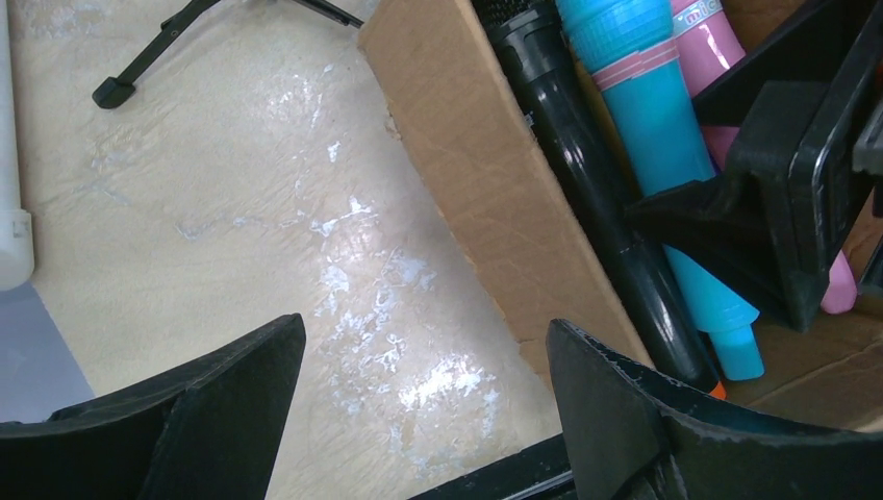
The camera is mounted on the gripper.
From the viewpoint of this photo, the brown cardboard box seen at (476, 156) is 0.182 m away.
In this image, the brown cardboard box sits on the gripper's right.
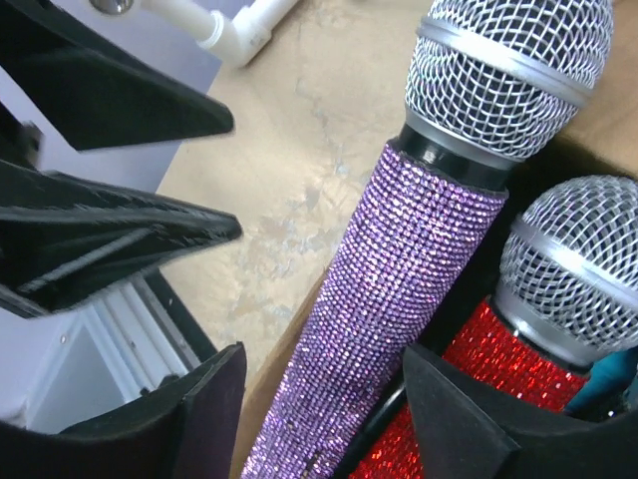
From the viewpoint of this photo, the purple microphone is 0.104 m away.
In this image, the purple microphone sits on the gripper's right.
